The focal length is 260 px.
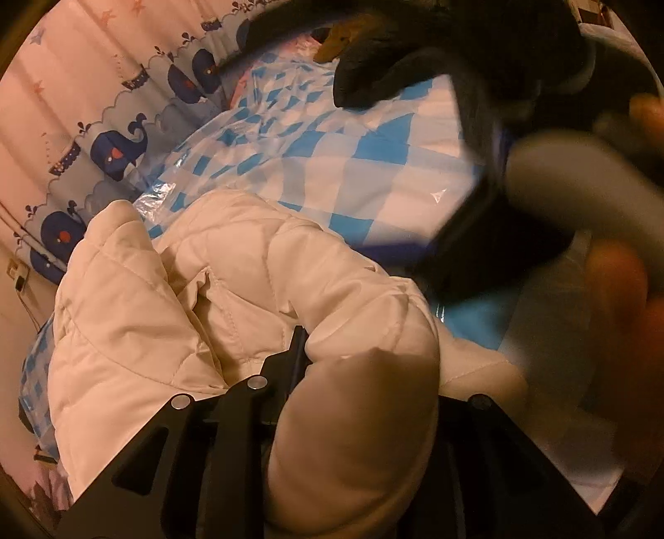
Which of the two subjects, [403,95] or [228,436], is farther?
[403,95]

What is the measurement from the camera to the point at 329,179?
0.964ft

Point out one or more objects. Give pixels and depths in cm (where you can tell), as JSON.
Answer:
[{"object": "blue-and-white checked sheet", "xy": [332, 165], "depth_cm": 30.1}, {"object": "cream quilted jacket", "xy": [174, 299]}]

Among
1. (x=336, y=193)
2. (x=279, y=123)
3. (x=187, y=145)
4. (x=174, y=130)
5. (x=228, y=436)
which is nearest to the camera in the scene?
(x=228, y=436)

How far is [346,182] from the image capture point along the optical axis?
0.906 feet

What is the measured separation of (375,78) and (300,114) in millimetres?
293

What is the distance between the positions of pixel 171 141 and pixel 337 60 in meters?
0.728

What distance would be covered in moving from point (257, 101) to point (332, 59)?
0.353 m

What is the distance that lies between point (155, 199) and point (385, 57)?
0.667 meters

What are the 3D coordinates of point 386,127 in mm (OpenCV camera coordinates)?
(74, -188, 291)

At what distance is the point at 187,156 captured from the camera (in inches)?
24.74

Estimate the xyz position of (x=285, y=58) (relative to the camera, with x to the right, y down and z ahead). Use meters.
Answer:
(-0.177, -0.871, 0.767)

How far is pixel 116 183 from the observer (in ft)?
2.261

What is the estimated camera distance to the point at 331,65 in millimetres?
698

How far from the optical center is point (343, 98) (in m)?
0.371

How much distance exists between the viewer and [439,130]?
0.783 feet

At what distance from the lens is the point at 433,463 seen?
0.171 feet

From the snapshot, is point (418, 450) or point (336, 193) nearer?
point (418, 450)
